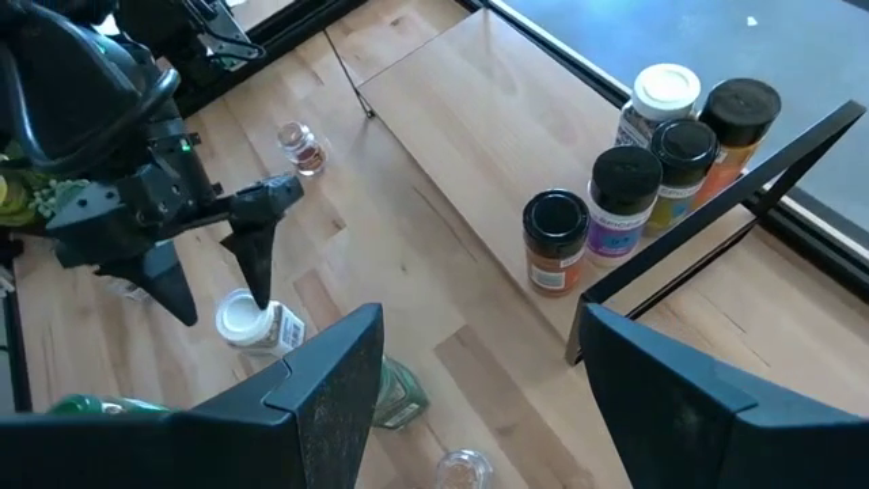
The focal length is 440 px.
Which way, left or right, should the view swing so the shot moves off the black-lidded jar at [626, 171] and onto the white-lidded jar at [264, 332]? Left
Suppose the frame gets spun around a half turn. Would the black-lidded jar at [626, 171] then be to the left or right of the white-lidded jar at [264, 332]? Left
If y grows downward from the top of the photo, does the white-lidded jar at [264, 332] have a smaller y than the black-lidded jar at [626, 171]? No
